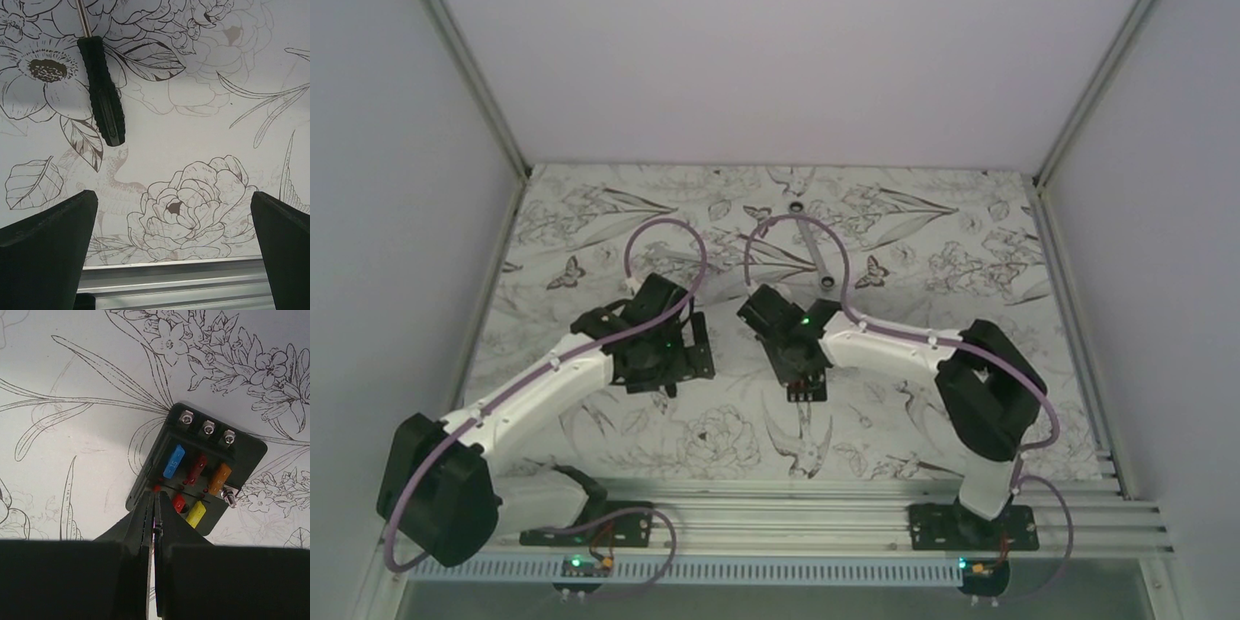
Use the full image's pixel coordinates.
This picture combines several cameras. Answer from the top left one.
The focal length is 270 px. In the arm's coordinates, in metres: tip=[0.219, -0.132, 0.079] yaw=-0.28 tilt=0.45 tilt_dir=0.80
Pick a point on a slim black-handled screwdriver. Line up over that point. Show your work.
Slim black-handled screwdriver: pixel (102, 90)
Where the gripper would land: (148, 143)
Offset right in the image ≈ -0.029 m
Offset up in the image ≈ 0.048 m
Image right, in the arm's axes = (cos(yaw), sin(yaw)) = (cos(-0.28), sin(-0.28)) = (0.961, -0.276)
Image up, in the arm's axes = (-sin(yaw), cos(yaw)) = (0.276, 0.961)
Move = offset right × image right + offset up × image up = -0.029 × (0.961, -0.276) + 0.048 × (0.276, 0.961) = (-0.015, 0.054) m
Target = tip + move = (0.219, -0.132) + (-0.015, 0.054) = (0.204, -0.078) m
Length of the move = √((-0.015)² + 0.054²) = 0.056 m
Lined up before the move (within 0.02 m)? 0.056 ≥ 0.02, so no
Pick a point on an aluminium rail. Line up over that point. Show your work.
Aluminium rail: pixel (176, 286)
Where the gripper would land: (148, 143)
Offset right in the image ≈ 0.024 m
Offset up in the image ≈ -0.184 m
Image right, in the arm's axes = (cos(yaw), sin(yaw)) = (cos(-0.28), sin(-0.28)) = (0.961, -0.276)
Image up, in the arm's axes = (-sin(yaw), cos(yaw)) = (0.276, 0.961)
Move = offset right × image right + offset up × image up = 0.024 × (0.961, -0.276) + (-0.184) × (0.276, 0.961) = (-0.028, -0.183) m
Target = tip + move = (0.219, -0.132) + (-0.028, -0.183) = (0.191, -0.315) m
Length of the move = √((-0.028)² + (-0.183)²) = 0.185 m
Lined up before the move (within 0.02 m)? 0.185 ≥ 0.02, so no
